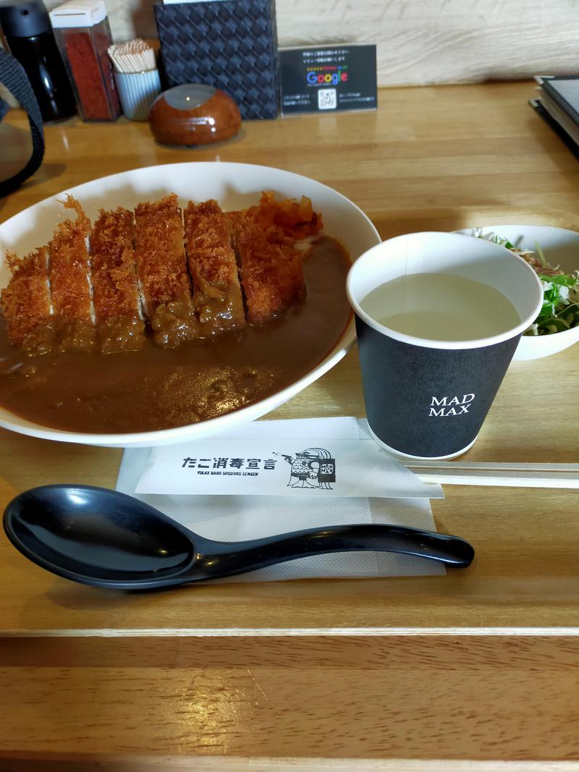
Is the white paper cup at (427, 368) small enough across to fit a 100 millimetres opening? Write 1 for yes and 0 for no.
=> 1
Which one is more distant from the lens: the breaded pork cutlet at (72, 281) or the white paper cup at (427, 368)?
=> breaded pork cutlet
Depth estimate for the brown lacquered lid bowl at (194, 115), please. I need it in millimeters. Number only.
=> 605
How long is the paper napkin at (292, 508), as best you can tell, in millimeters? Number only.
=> 145
